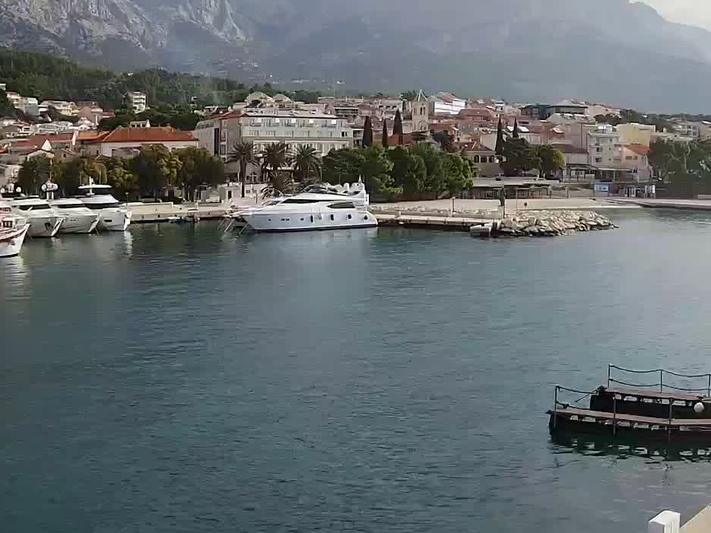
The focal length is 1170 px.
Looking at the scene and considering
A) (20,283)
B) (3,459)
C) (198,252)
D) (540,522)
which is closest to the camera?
(540,522)

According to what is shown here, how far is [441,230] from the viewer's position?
72.9m

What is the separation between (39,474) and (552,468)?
7.68 meters

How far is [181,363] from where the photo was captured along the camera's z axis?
27.0 metres

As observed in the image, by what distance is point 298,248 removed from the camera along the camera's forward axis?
6004cm

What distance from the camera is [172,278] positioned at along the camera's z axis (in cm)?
4471

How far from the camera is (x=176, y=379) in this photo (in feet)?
82.3

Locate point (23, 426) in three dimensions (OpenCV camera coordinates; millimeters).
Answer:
(-5773, 2825, 21347)

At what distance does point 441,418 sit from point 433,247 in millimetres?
39458

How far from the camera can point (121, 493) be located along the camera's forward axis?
16861 mm

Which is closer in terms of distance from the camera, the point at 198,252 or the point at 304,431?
the point at 304,431

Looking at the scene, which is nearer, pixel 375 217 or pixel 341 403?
pixel 341 403

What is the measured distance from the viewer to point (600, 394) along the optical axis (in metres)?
21.1

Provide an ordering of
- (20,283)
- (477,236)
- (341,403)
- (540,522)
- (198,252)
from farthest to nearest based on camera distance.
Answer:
1. (477,236)
2. (198,252)
3. (20,283)
4. (341,403)
5. (540,522)

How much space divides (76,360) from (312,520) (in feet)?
45.4

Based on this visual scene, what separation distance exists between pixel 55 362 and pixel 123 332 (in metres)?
4.26

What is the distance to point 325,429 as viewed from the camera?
800 inches

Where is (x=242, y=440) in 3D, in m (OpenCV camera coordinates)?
(-1.86, 2.89, 19.72)

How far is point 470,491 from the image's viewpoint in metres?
16.3

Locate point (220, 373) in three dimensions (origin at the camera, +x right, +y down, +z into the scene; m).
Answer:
(-2.86, 2.31, 25.64)

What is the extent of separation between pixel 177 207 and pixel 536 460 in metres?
64.6

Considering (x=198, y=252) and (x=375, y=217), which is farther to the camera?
(x=375, y=217)

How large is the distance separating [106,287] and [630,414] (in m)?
25.8
